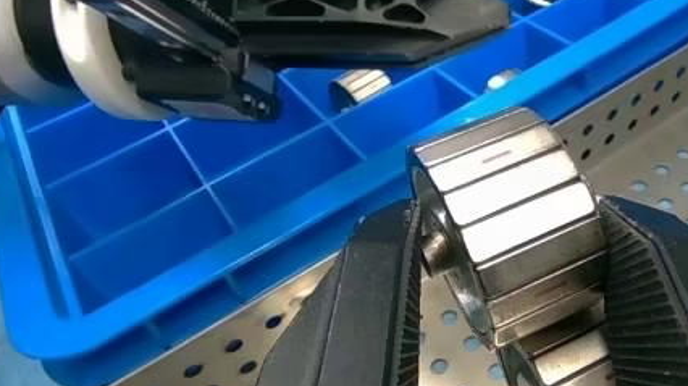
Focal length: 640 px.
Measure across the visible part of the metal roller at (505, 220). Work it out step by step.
True size ≈ 3.4 cm
Opposite edges: (470, 125), (546, 326)
Size in the image = √((546 − 470)² + (326 − 125)²) = 215 px
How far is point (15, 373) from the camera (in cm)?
24.9
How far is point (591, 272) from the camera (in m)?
0.09
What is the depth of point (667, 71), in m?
0.28
